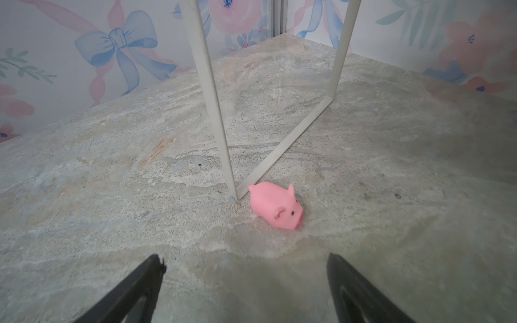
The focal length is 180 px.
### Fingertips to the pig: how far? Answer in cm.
5.9 centimetres

